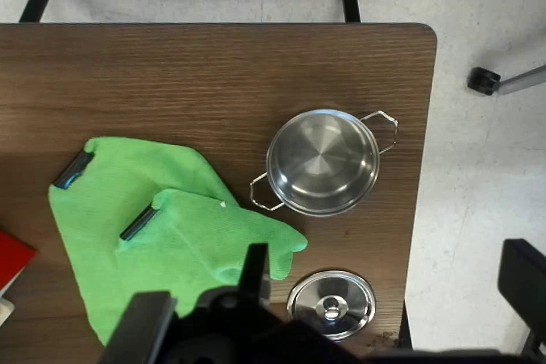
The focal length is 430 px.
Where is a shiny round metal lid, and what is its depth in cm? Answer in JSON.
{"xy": [330, 299], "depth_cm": 48.0}
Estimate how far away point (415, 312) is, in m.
1.44
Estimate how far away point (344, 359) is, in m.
0.09
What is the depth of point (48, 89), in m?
0.38
